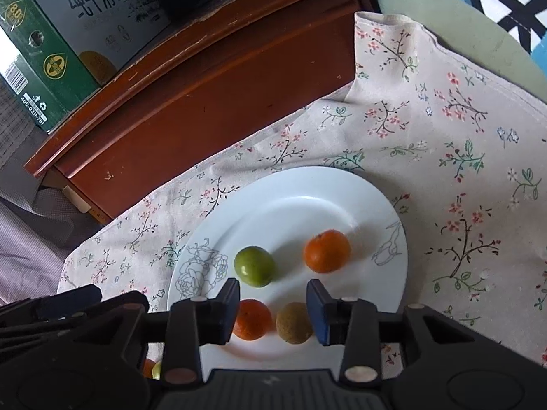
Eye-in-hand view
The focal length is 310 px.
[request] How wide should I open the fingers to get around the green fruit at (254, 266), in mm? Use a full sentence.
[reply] For the green fruit at (254, 266), the width is 33 mm.
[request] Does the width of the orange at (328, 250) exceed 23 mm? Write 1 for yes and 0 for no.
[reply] 1
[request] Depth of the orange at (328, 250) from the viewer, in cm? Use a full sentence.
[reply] The z-distance from the camera to the orange at (328, 250) is 20.3 cm.
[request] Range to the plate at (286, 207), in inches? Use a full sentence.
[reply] From the lens, the plate at (286, 207) is about 10.9 in away.
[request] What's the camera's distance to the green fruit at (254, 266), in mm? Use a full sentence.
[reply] The camera is separated from the green fruit at (254, 266) by 223 mm.
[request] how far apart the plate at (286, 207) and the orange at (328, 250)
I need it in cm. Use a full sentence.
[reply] The real-world distance between the plate at (286, 207) and the orange at (328, 250) is approximately 8.3 cm.
